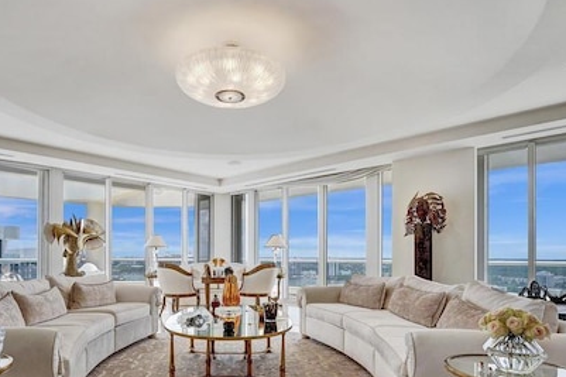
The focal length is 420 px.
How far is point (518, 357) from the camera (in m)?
1.907
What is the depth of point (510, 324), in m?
1.896
